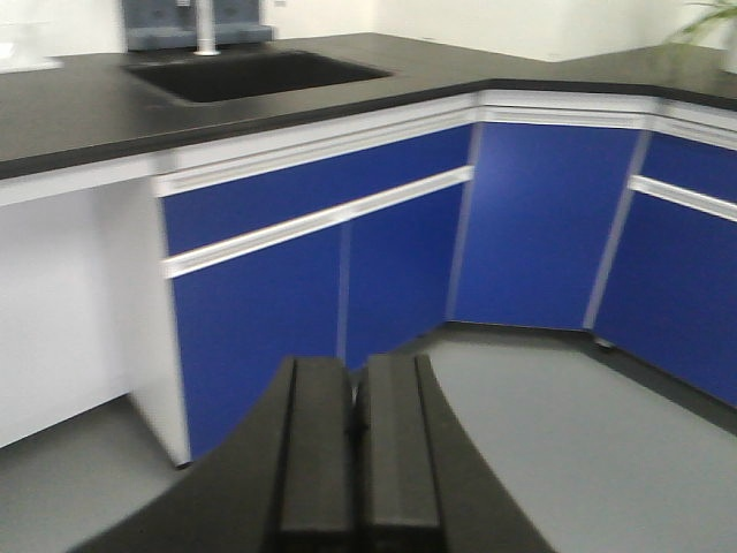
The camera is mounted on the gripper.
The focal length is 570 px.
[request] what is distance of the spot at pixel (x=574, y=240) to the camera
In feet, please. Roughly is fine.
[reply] 5 ft
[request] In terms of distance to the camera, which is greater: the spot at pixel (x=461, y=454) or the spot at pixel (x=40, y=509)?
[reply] The spot at pixel (x=40, y=509)
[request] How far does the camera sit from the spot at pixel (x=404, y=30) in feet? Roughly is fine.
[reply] 6 ft
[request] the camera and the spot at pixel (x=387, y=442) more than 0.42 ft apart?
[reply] No
